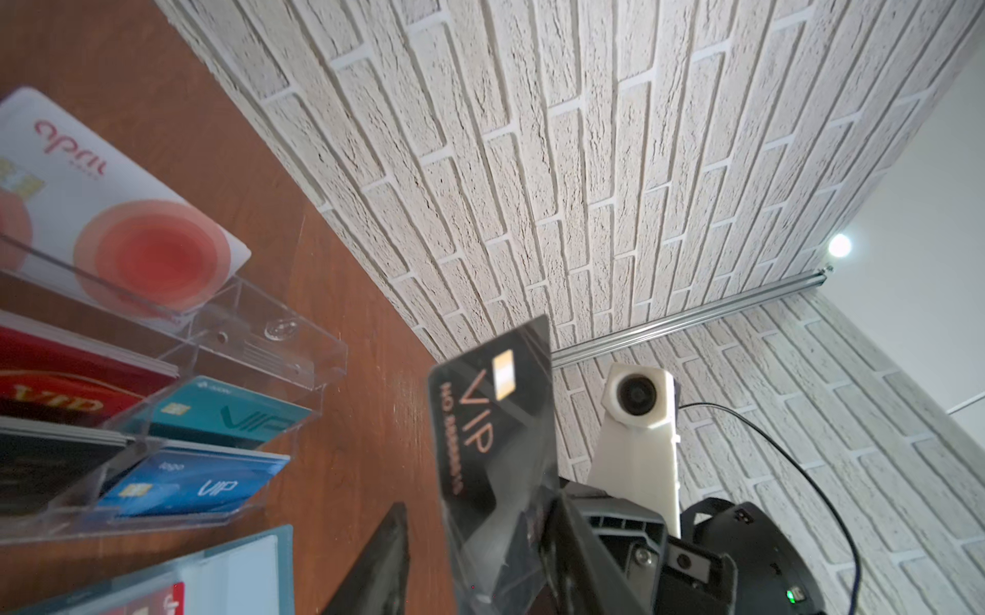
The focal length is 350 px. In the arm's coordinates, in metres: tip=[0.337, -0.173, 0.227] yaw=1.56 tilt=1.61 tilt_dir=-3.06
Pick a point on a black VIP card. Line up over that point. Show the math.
Black VIP card: pixel (490, 391)
Where the gripper would land: (480, 520)
Error right in the picture ≈ -0.030 m (measured parallel to the ground, though from here the point appears right of the landing spot)
Error up in the picture ≈ 0.009 m
Picture right, in the arm's axes = (cos(yaw), sin(yaw)) = (cos(1.56), sin(1.56)) = (0.011, 1.000)
Picture up, in the arm's axes = (-sin(yaw), cos(yaw)) = (-1.000, 0.011)
Move = error right · picture right + error up · picture up = -0.030 · (0.011, 1.000) + 0.009 · (-1.000, 0.011) = (-0.009, -0.030) m
Goal = tip + move = (0.337, -0.173) + (-0.009, -0.030) = (0.328, -0.203) m
Length of the move = √((-0.009)² + (-0.030)²) = 0.031 m
Lined up already (within 0.02 m)? 0.031 ≥ 0.02, so no
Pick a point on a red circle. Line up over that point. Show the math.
Red circle: pixel (152, 246)
Where the gripper would land: (480, 520)
Error right in the picture ≈ -0.103 m
Error up in the picture ≈ 0.087 m
Picture right, in the arm's axes = (cos(yaw), sin(yaw)) = (cos(1.56), sin(1.56)) = (0.011, 1.000)
Picture up, in the arm's axes = (-sin(yaw), cos(yaw)) = (-1.000, 0.011)
Move = error right · picture right + error up · picture up = -0.103 · (0.011, 1.000) + 0.087 · (-1.000, 0.011) = (-0.088, -0.102) m
Goal = tip + move = (0.337, -0.173) + (-0.088, -0.102) = (0.249, -0.275) m
Length of the move = √((-0.088)² + (-0.102)²) = 0.135 m
Lined up already (within 0.02 m)? 0.135 ≥ 0.02, so no
